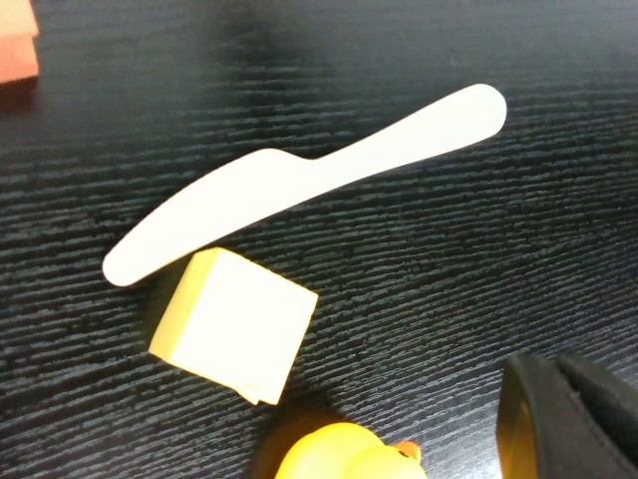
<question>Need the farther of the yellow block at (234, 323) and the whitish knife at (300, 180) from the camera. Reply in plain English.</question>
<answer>I'd go with the whitish knife.</answer>
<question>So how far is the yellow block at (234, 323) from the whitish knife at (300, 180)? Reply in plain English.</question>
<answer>approx 7.0 cm</answer>
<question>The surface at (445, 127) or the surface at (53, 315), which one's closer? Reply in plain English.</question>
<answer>The surface at (53, 315).</answer>
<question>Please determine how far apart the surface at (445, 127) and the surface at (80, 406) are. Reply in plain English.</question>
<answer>It's about 17.2 cm.</answer>
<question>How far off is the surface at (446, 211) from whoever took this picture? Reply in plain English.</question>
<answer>Close to 25.4 cm.</answer>
